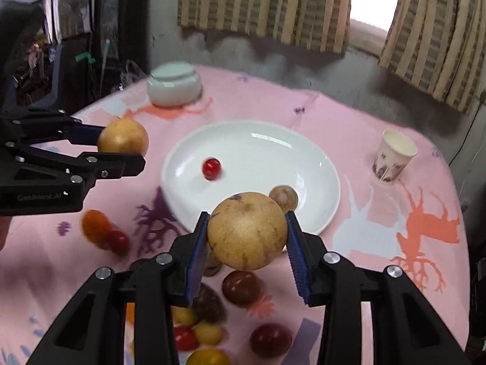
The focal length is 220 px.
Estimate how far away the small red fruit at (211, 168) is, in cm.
33.5
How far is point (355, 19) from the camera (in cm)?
71.8
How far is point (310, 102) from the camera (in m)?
0.527
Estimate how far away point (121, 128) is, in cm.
14.5
